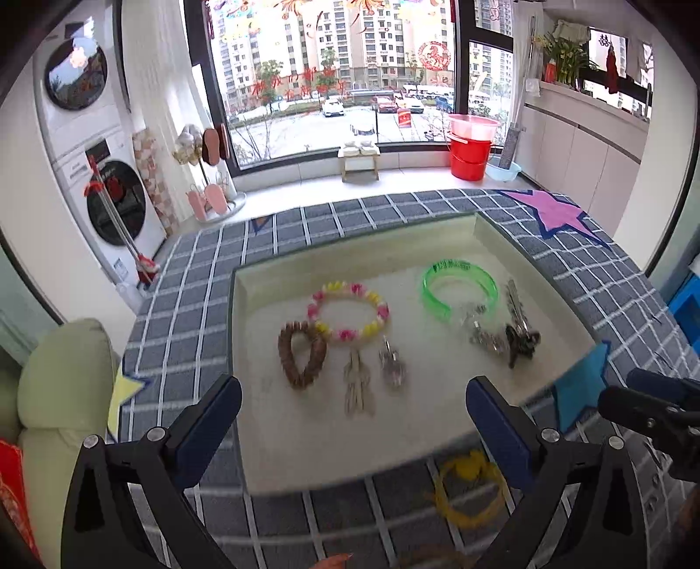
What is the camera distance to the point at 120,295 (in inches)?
32.53

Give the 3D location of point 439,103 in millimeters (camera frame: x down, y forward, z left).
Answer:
(-1474, 1561, -649)

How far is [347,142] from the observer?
1663 mm

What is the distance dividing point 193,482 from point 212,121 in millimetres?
2072

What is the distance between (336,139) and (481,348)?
6.423 ft

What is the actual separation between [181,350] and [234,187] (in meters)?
1.854

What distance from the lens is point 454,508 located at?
12.8 cm

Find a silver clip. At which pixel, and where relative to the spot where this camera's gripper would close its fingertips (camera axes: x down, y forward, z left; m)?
(515,302), offset (-0.032, 0.096, -0.156)

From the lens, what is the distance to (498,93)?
1427 mm

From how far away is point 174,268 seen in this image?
1.067ft

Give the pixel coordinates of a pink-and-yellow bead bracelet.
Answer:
(349, 312)

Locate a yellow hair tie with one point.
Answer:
(468,490)

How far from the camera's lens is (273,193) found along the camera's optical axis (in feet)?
5.700

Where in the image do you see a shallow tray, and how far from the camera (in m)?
(271, 342), 0.229 m

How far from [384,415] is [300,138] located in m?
1.998

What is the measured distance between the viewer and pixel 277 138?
64.97 inches

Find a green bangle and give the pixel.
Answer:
(460,289)

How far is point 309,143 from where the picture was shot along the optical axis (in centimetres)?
172.8

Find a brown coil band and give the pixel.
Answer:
(302,360)

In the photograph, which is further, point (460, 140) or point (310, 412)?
point (460, 140)

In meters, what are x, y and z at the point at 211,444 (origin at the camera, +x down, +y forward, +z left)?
(0.050, 0.075, 0.049)

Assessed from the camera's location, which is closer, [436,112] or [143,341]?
[143,341]

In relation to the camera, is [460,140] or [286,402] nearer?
[286,402]
